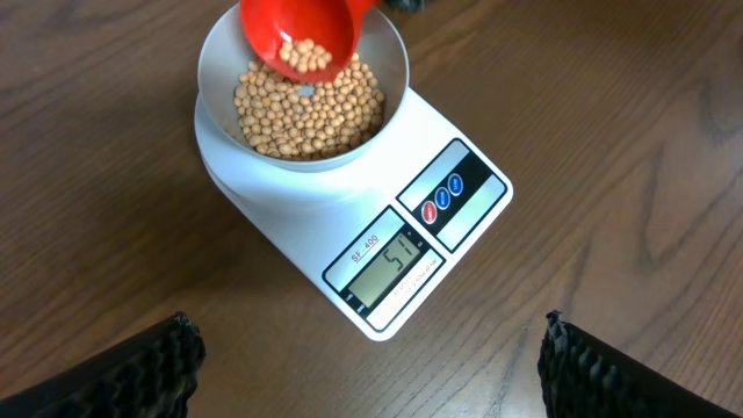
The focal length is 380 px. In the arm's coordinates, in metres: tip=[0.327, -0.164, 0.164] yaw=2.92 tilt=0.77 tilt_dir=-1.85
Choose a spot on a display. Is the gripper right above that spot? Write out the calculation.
Display: at (390, 262)
Going straight down, the gripper lands at: (357, 334)
Gap right in the picture ≈ 0.021 m
Gap up in the picture ≈ 0.046 m
Picture right, in the arm's axes = (cos(yaw), sin(yaw)) = (cos(2.92), sin(2.92)) = (-0.976, 0.220)
Picture up, in the arm's axes = (-sin(yaw), cos(yaw)) = (-0.220, -0.976)
Move = gap right · picture right + gap up · picture up = 0.021 · (-0.976, 0.220) + 0.046 · (-0.220, -0.976) = (-0.031, -0.040) m
Goal = tip + move = (0.327, -0.164) + (-0.031, -0.040) = (0.296, -0.204) m
Distance to move = √((-0.031)² + (-0.040)²) = 0.051 m
Lined up (within 0.02 m)? 0.051 ≥ 0.02, so no
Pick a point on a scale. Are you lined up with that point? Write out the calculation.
Scale: at (375, 221)
Going straight down, the gripper lands at: (357, 334)
Gap right in the picture ≈ 0.010 m
Gap up in the picture ≈ 0.074 m
Picture right, in the arm's axes = (cos(yaw), sin(yaw)) = (cos(2.92), sin(2.92)) = (-0.976, 0.220)
Picture up, in the arm's axes = (-sin(yaw), cos(yaw)) = (-0.220, -0.976)
Move = gap right · picture right + gap up · picture up = 0.010 · (-0.976, 0.220) + 0.074 · (-0.220, -0.976) = (-0.026, -0.070) m
Goal = tip + move = (0.327, -0.164) + (-0.026, -0.070) = (0.301, -0.234) m
Distance to move = √((-0.026)² + (-0.070)²) = 0.075 m
Lined up (within 0.02 m)? 0.075 ≥ 0.02, so no
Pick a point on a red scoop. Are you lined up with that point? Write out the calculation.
Red scoop: at (280, 21)
Going straight down, the gripper lands at: (357, 334)
Gap right in the picture ≈ -0.049 m
Gap up in the picture ≈ 0.169 m
Picture right, in the arm's axes = (cos(yaw), sin(yaw)) = (cos(2.92), sin(2.92)) = (-0.976, 0.220)
Picture up, in the arm's axes = (-sin(yaw), cos(yaw)) = (-0.220, -0.976)
Move = gap right · picture right + gap up · picture up = -0.049 · (-0.976, 0.220) + 0.169 · (-0.220, -0.976) = (0.011, -0.176) m
Goal = tip + move = (0.327, -0.164) + (0.011, -0.176) = (0.338, -0.340) m
Distance to move = √(0.011² + (-0.176)²) = 0.176 m
Lined up (within 0.02 m)? 0.176 ≥ 0.02, so no
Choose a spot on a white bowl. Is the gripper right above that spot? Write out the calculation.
White bowl: at (228, 53)
Going straight down, the gripper lands at: (357, 334)
Gap right in the picture ≈ -0.086 m
Gap up in the picture ≈ 0.166 m
Picture right, in the arm's axes = (cos(yaw), sin(yaw)) = (cos(2.92), sin(2.92)) = (-0.976, 0.220)
Picture up, in the arm's axes = (-sin(yaw), cos(yaw)) = (-0.220, -0.976)
Move = gap right · picture right + gap up · picture up = -0.086 · (-0.976, 0.220) + 0.166 · (-0.220, -0.976) = (0.047, -0.181) m
Goal = tip + move = (0.327, -0.164) + (0.047, -0.181) = (0.374, -0.345) m
Distance to move = √(0.047² + (-0.181)²) = 0.187 m
Lined up (within 0.02 m)? 0.187 ≥ 0.02, so no
